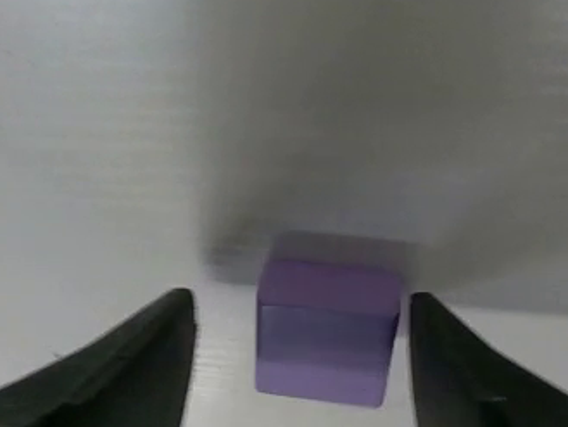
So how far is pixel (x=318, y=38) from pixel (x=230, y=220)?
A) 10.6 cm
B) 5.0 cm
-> B
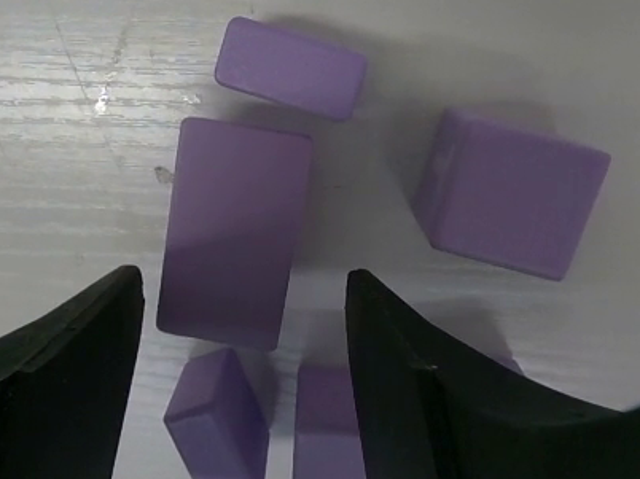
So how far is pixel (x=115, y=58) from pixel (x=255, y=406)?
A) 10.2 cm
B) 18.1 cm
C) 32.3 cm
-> A
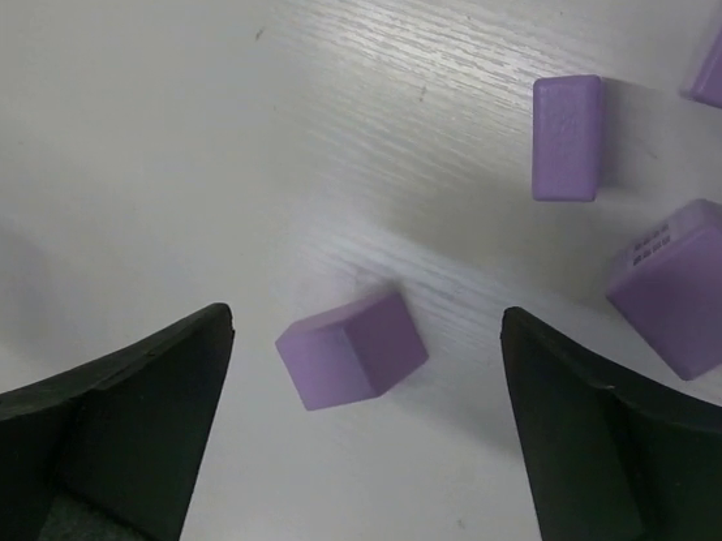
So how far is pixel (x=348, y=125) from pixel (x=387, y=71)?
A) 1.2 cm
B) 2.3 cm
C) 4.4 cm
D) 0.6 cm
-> B
